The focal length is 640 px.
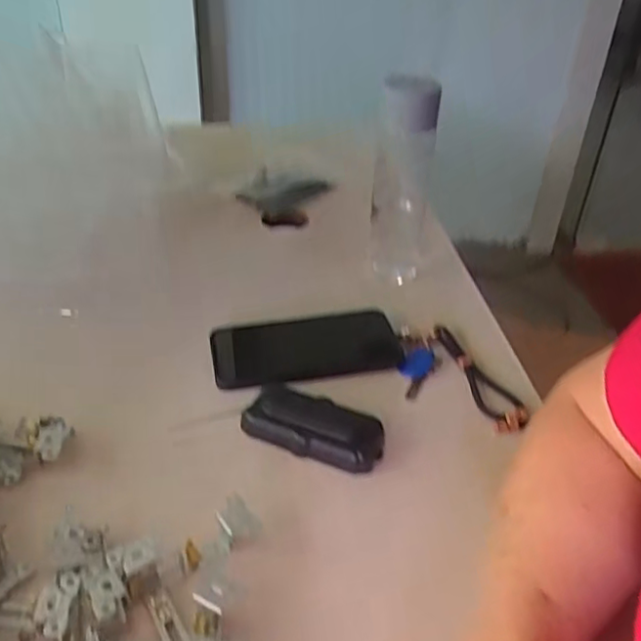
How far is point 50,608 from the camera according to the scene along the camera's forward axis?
358 mm

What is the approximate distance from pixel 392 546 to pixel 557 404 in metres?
0.148

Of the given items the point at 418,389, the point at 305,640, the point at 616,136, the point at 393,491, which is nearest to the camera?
the point at 305,640

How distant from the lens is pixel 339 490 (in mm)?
462

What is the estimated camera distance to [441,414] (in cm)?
52.1

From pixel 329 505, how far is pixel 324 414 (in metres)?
0.071

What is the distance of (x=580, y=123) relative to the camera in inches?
78.94

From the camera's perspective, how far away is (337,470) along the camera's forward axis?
471 millimetres

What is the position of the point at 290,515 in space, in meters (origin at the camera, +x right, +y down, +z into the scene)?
(-0.021, 0.137, 0.450)

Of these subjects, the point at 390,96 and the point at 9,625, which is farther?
the point at 390,96

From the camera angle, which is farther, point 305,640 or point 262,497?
point 262,497

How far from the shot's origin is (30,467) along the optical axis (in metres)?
0.458

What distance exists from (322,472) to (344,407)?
59 mm

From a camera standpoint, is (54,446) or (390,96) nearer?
(54,446)

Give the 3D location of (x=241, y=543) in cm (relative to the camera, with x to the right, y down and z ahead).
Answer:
(-5.1, 14.5, 41.5)

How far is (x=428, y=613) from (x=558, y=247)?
2057mm

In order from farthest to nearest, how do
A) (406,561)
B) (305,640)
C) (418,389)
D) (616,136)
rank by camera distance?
(616,136) → (418,389) → (406,561) → (305,640)

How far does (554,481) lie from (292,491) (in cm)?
18.0

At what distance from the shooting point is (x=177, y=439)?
51.0 cm

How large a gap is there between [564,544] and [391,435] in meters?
0.163

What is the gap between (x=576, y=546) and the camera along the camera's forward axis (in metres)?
0.361

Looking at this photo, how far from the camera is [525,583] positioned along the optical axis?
1.125 ft

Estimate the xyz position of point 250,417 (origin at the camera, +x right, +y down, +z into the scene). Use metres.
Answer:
(-0.054, 0.075, 0.497)
